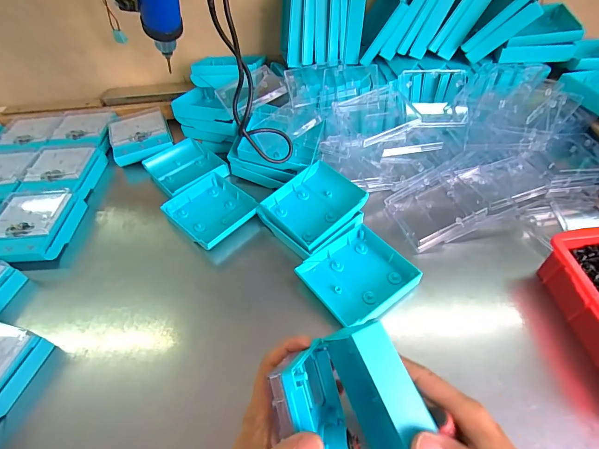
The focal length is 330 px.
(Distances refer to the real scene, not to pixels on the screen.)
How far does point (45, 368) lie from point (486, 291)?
51.5cm

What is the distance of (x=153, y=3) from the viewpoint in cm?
33.6

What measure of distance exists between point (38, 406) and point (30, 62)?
652 millimetres

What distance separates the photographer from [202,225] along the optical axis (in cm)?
48.6

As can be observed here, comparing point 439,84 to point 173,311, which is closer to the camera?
point 173,311

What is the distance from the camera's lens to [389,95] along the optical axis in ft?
1.726

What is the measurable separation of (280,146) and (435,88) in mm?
264

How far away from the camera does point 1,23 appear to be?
62.1 centimetres

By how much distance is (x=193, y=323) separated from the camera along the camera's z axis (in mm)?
402

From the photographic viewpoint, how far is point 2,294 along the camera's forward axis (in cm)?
41.8

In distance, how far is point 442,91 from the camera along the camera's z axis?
1.734ft

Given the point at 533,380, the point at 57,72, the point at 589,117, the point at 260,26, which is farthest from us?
the point at 57,72

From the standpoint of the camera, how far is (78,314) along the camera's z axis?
1.324 feet

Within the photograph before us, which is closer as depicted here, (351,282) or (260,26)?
(351,282)

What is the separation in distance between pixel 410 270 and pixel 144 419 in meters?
0.333

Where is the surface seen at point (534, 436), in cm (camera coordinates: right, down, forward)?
(21.0, 19.0, 29.8)

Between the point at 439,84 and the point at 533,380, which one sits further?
the point at 439,84

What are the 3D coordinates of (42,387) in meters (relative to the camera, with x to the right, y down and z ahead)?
(-0.285, 0.181, 0.368)

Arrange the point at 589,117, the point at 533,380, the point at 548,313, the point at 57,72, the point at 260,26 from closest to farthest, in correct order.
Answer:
the point at 533,380, the point at 548,313, the point at 589,117, the point at 260,26, the point at 57,72

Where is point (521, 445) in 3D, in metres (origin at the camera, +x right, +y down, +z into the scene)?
(0.196, 0.195, 0.295)

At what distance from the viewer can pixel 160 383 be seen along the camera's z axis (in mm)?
363

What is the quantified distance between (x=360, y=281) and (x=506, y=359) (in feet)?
0.545

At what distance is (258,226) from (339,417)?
0.928 feet
